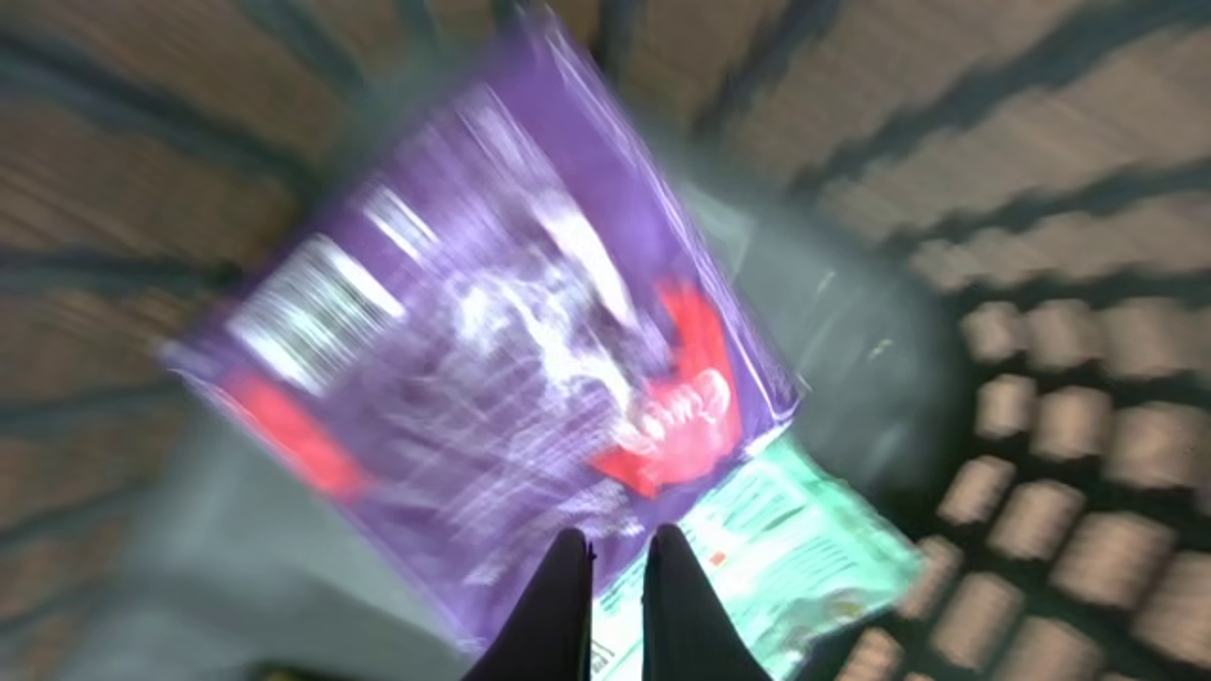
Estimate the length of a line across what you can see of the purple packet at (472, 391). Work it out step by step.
Real size: about 11.1 cm
Edge pixels: (345, 511), (676, 200)
Apparent size = sqrt((676 - 345)^2 + (511 - 200)^2) = 454 px
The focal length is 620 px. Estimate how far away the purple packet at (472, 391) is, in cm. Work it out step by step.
Distance = focal length * real size / apparent size = 620 * 11.1 / 454 = 15.2 cm
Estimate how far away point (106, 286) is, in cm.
14.0
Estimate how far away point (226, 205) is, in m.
0.162
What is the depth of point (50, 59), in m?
0.103
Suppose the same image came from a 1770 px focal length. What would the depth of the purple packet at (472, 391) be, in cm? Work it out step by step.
Distance = focal length * real size / apparent size = 1770 * 11.1 / 454 = 43.3 cm
